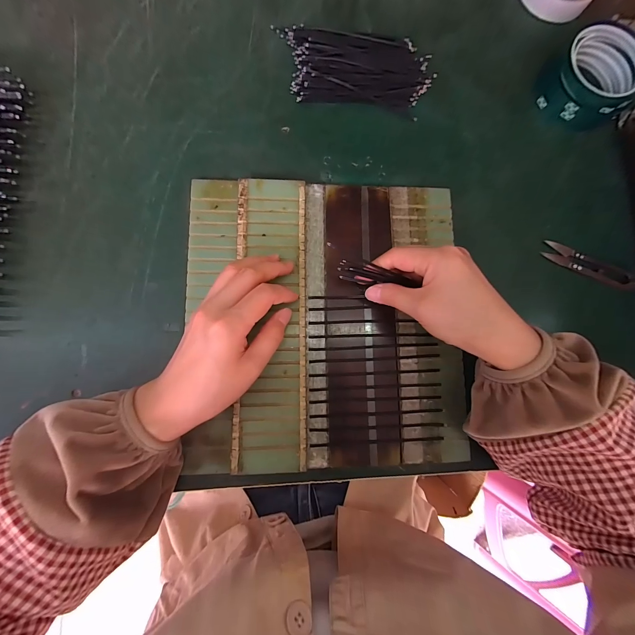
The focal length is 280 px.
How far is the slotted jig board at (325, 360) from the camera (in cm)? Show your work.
Endpoints: (299, 180), (301, 474)
True size ≈ 27.8 cm
Size in the image = √((301 - 299)² + (474 - 180)²) = 294 px
Depth = focal length × true size / size in the image = 280 × 27.8 / 294 = 26.5 cm
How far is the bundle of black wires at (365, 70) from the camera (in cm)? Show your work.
Endpoints: (292, 56), (436, 75)
True size ≈ 15.5 cm
Size in the image = √((436 - 292)² + (75 - 56)²) = 145 px
Depth = focal length × true size / size in the image = 280 × 15.5 / 145 = 29.9 cm
